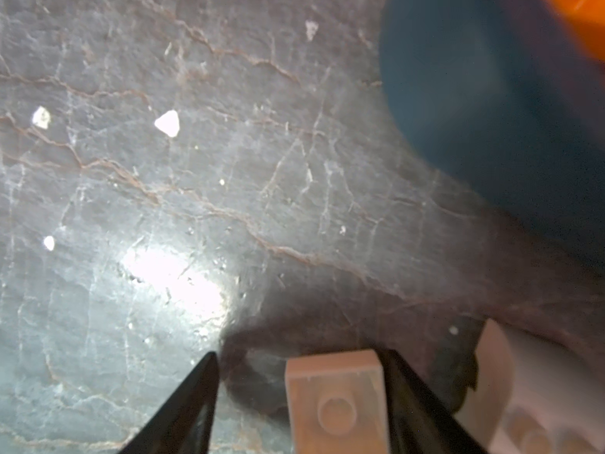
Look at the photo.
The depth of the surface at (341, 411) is 88 mm.
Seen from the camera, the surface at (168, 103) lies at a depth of 93 mm.
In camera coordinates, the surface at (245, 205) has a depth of 95 mm.
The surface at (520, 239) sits 95 mm from the camera.
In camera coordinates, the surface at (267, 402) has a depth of 101 mm.
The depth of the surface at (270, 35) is 90 mm.
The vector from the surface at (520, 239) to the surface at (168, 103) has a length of 135 mm.
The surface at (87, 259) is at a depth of 98 mm.
